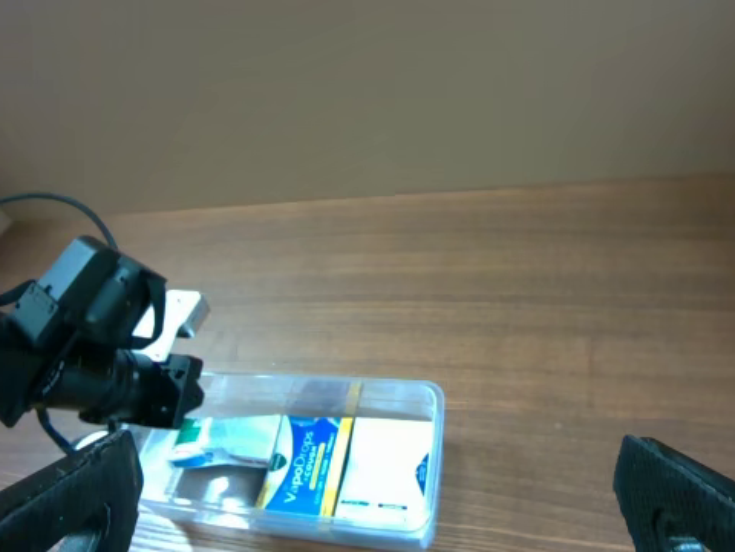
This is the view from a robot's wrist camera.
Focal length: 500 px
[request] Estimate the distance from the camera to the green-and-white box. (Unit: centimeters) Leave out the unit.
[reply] 52.4
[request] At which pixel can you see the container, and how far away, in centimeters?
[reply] <426, 402>, 46.8 cm
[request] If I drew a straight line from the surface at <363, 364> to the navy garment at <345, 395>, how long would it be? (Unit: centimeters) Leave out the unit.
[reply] Can't see any navy garment.
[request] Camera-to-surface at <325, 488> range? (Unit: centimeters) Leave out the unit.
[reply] 46.7
